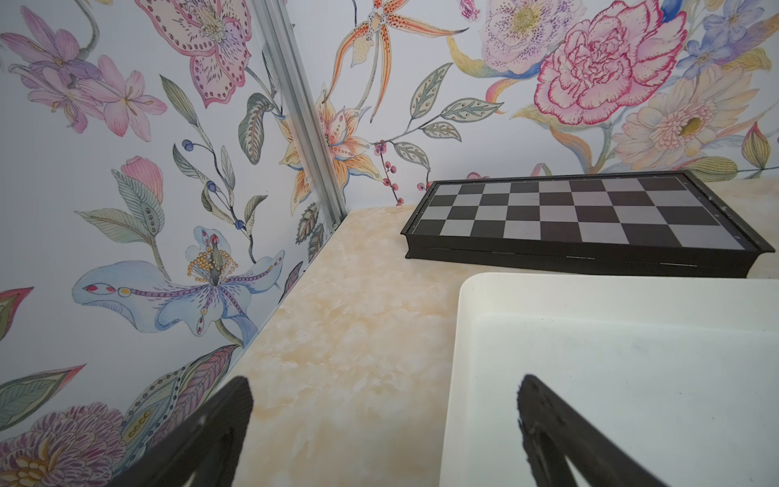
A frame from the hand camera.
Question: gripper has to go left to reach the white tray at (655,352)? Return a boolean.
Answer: false

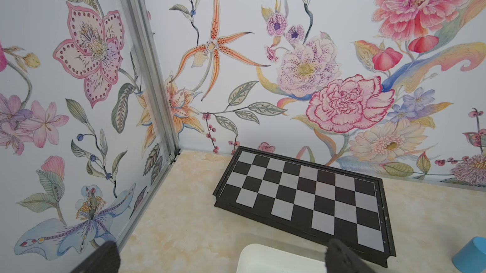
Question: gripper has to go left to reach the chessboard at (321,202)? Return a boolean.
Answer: false

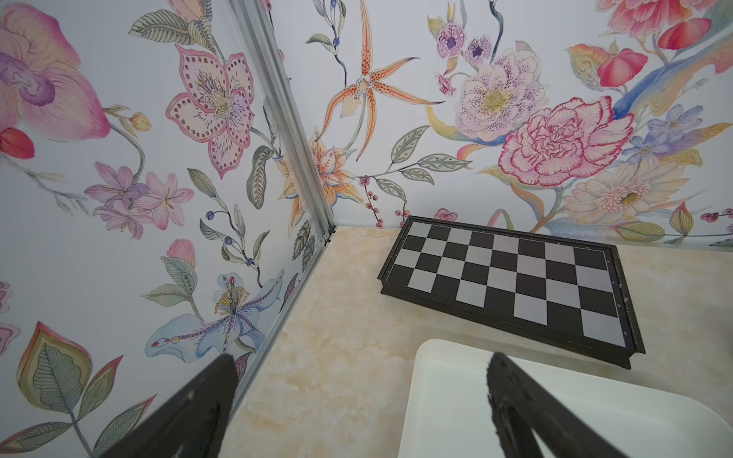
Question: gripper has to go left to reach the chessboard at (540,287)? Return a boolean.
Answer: false

